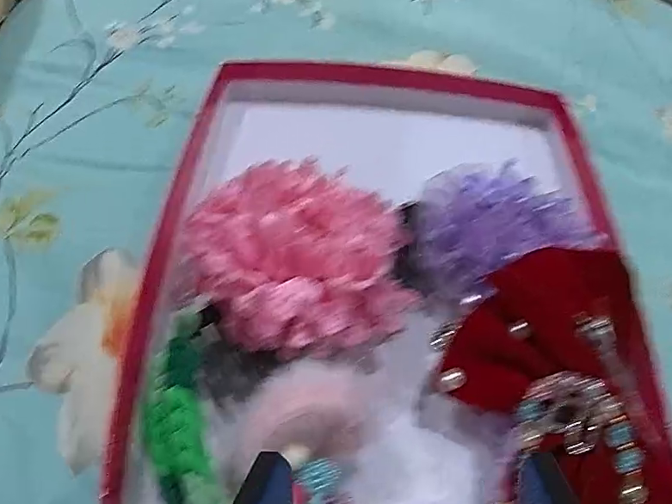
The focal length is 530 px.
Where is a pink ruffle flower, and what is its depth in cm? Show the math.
Location: (292, 251)
Endpoints: (195, 286), (403, 229)
Size in the image = sqrt((403 - 195)^2 + (286 - 229)^2) = 216 px
Physical size: about 8.2 cm
Depth = focal length * physical size / size in the image = 530 * 8.2 / 216 = 20.1 cm
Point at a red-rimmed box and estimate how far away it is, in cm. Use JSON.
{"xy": [388, 127], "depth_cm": 30.0}
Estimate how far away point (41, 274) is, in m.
0.220
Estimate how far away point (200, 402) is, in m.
0.176
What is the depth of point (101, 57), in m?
0.300
